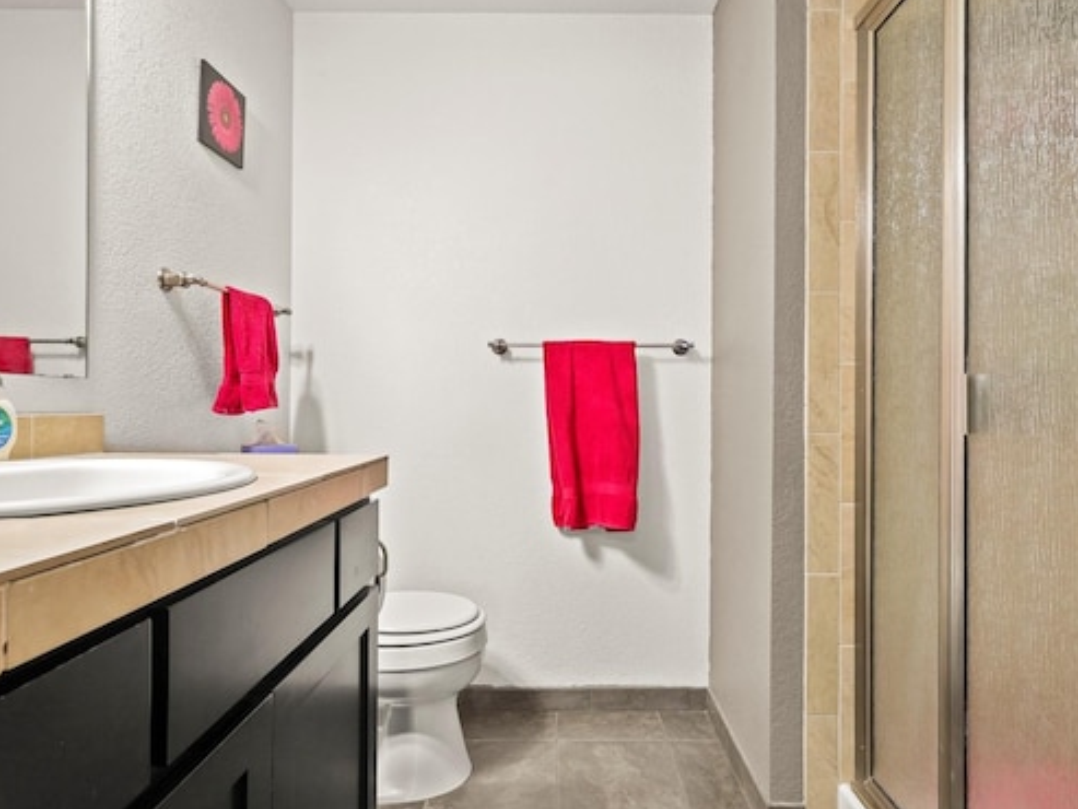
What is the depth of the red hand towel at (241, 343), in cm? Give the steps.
Opposite edges: (249, 292), (240, 416)
True size ≈ 29.5 cm
Size in the image = sqrt((249 - 240)^2 + (416 - 292)^2) = 124 px
Focal length ≈ 730 px
Depth = focal length * true size / size in the image = 730 * 29.5 / 124 = 173.7 cm
